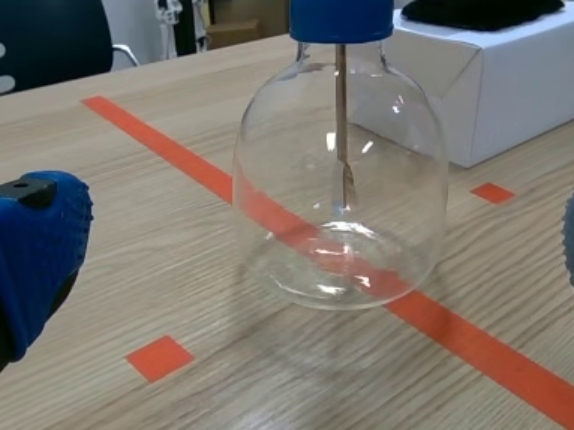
Which one's further back, the point at (x=313, y=134) or the point at (x=532, y=84)? -> The point at (x=532, y=84).
What's the depth to the point at (x=203, y=42)? A rough figure will do. Don't use digits. -> Two hundred nineteen centimetres.
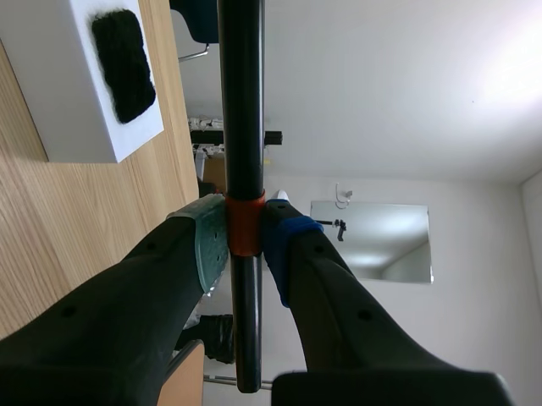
Which one's further back, the point at (x=426, y=299) or the point at (x=10, y=271)? -> The point at (x=426, y=299).
What's the depth to the point at (x=508, y=139)? A rough figure will do. Don't use digits. -> Two hundred fifteen centimetres.
